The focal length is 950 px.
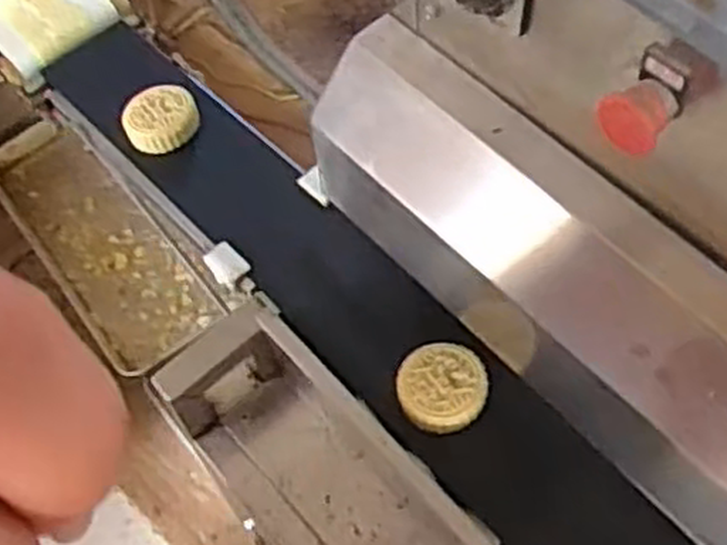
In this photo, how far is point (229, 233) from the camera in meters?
0.898

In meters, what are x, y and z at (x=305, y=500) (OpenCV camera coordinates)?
(-0.051, 0.203, 0.842)

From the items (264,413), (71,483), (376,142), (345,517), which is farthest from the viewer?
(264,413)

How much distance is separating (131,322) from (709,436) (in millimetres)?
1195

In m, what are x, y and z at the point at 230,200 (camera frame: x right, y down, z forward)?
(-0.128, -0.069, 0.913)

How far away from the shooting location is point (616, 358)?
599 millimetres

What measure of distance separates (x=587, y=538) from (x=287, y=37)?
1.477 meters

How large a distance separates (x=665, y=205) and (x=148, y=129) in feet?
1.743

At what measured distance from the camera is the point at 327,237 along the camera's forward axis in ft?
2.798

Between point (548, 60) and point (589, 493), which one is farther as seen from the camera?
point (589, 493)

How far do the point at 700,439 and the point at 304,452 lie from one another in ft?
1.330

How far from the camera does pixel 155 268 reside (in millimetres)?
1658

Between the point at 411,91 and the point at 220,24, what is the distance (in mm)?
1361

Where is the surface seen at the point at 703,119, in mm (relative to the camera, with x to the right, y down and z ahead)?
(184, -83, 511)

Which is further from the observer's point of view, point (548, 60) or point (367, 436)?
point (367, 436)

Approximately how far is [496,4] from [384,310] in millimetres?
314

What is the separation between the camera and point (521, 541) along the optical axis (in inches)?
29.30

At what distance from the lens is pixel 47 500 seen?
0.101 meters

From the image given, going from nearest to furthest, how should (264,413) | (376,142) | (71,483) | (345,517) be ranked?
(71,483) < (376,142) < (345,517) < (264,413)

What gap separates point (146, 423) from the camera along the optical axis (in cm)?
152.1

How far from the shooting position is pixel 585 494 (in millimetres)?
723

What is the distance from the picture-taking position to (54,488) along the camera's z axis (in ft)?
0.328

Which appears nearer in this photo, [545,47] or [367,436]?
[545,47]
